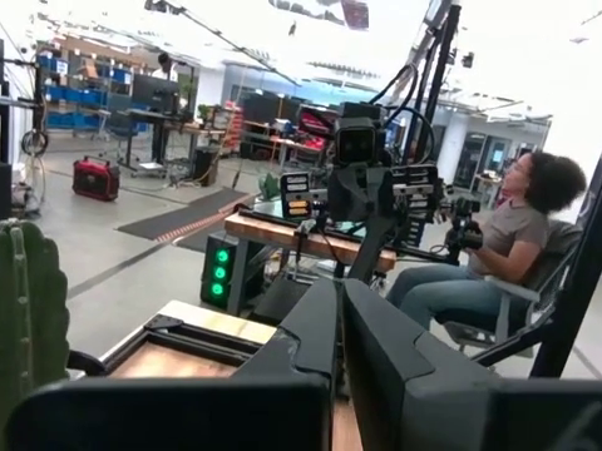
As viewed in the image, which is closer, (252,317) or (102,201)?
(252,317)

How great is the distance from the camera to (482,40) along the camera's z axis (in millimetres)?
4759

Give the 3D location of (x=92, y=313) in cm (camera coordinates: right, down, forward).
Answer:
(-118.8, 50.4, 232.6)

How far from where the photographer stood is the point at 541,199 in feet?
5.472

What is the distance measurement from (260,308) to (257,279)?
0.387 meters

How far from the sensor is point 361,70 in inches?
204.91

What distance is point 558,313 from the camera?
64.9 centimetres

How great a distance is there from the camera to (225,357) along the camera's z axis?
78.9 centimetres

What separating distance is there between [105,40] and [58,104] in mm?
1055

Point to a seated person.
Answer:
(509, 238)

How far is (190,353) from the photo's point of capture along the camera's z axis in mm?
792

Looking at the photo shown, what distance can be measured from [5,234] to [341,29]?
5431 millimetres

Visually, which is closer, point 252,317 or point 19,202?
point 252,317

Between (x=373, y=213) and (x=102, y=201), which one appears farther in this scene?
(x=102, y=201)

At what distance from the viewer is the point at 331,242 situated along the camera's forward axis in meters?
1.740

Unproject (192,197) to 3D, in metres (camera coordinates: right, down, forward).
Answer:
(-1.333, -0.347, 5.042)

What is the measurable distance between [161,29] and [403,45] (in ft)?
10.403

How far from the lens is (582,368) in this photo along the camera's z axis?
9.260 feet
